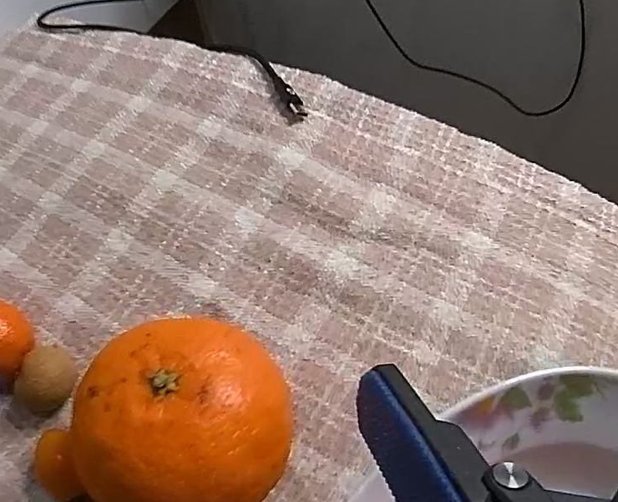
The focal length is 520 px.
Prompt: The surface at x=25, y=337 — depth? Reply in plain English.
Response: Roughly 7.5 inches from the viewpoint.

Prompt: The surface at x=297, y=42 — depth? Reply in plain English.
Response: Roughly 23.3 inches from the viewpoint.

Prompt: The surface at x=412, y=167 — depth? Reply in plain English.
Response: Roughly 9.6 inches from the viewpoint.

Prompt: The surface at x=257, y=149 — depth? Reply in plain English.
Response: Roughly 9.9 inches from the viewpoint.

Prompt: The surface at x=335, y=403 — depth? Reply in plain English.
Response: Roughly 7.6 inches from the viewpoint.

